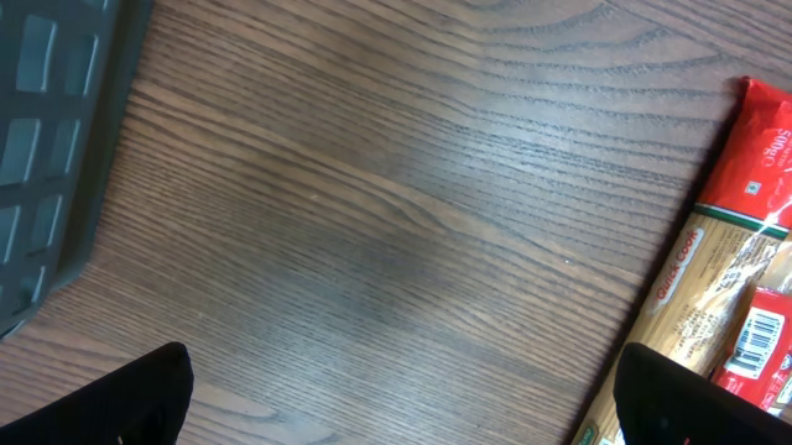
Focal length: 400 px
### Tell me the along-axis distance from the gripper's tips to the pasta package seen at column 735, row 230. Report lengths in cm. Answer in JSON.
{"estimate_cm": 10.2}

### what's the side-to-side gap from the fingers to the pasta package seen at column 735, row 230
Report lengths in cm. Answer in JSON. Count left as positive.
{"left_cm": -16.5}

